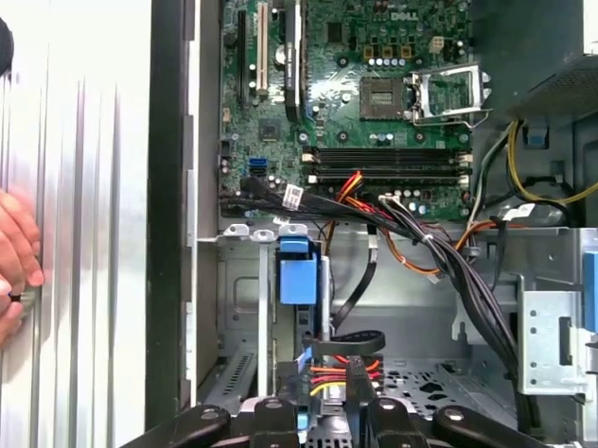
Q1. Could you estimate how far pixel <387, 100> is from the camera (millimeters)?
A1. 368 millimeters

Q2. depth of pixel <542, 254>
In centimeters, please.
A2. 25.3 centimeters

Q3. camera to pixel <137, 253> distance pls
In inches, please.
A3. 15.1 inches

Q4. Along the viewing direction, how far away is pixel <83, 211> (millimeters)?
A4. 387 millimeters

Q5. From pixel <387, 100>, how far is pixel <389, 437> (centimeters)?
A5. 33.4 centimeters

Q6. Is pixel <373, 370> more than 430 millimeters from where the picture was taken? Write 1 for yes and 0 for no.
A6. 0

